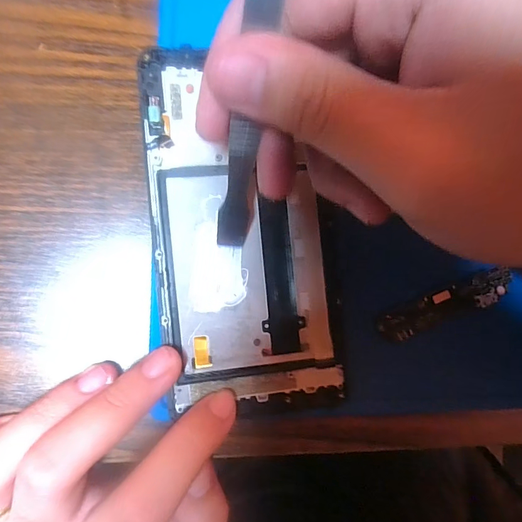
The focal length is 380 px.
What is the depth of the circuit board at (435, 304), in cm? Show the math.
Edge pixels: (379, 333), (511, 276)
True size ≈ 6.4 cm
Size in the image = √((511 - 379)² + (333 - 276)²) = 144 px
Depth = focal length · true size / size in the image = 380 · 6.4 / 144 = 16.9 cm
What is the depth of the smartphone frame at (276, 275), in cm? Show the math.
Edge pixels: (204, 51), (249, 416)
True size ≈ 14.7 cm
Size in the image = √((249 - 204)² + (416 - 51)²) = 368 px
Depth = focal length · true size / size in the image = 380 · 14.7 / 368 = 15.2 cm
